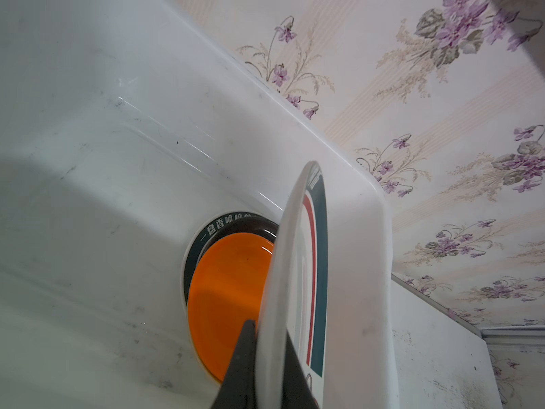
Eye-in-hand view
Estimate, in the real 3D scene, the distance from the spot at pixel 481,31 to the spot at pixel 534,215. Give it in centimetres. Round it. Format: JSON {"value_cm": 31}
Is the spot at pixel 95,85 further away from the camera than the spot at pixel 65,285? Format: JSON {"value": true}
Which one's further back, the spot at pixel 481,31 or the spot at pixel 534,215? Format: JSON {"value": "spot at pixel 534,215"}
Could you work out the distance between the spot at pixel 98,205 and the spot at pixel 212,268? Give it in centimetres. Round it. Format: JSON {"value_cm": 15}
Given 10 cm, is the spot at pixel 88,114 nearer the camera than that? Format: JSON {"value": false}
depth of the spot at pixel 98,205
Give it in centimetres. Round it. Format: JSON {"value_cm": 25}
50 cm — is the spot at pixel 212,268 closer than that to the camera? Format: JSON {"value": true}
